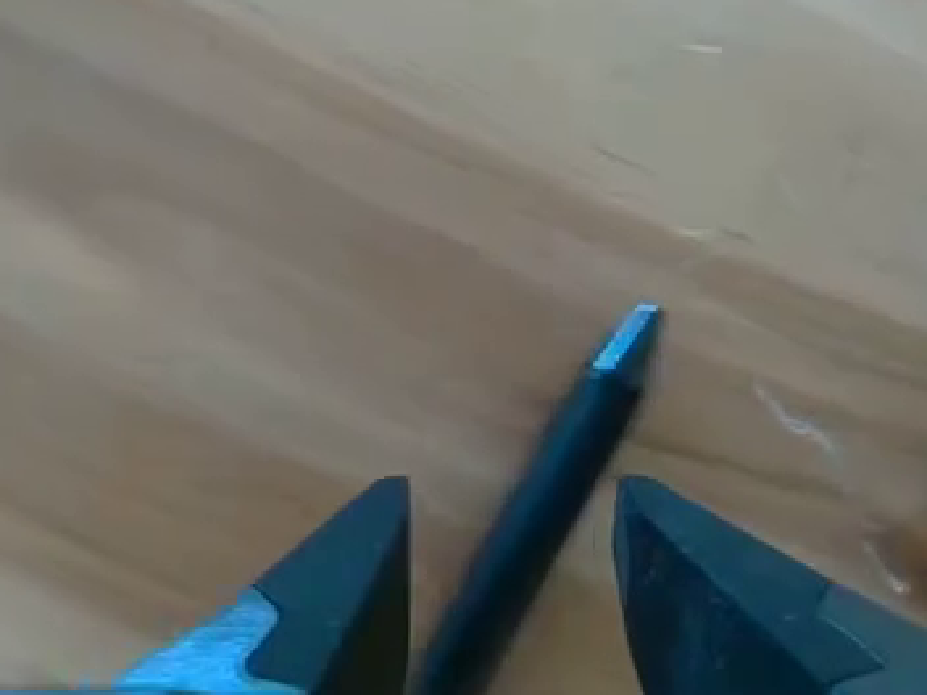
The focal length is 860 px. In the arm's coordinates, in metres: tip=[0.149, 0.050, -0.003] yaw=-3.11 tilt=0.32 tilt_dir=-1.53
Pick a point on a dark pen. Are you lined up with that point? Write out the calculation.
Dark pen: at (556, 475)
Going straight down, the gripper lands at: (523, 500)
Error right in the picture ≈ 0.004 m
Error up in the picture ≈ 0.004 m
Picture right, in the arm's axes = (cos(yaw), sin(yaw)) = (cos(-3.11), sin(-3.11)) = (-1.000, -0.032)
Picture up, in the arm's axes = (-sin(yaw), cos(yaw)) = (0.032, -1.000)
Move = error right × picture right + error up × picture up = 0.004 × (-1.000, -0.032) + 0.004 × (0.032, -1.000) = (-0.004, -0.004) m
Target = tip + move = (0.149, 0.050) + (-0.004, -0.004) = (0.145, 0.046) m
Length of the move = √((-0.004)² + (-0.004)²) = 0.006 m
Lined up (within 0.02 m)? 0.006 < 0.02, so yes
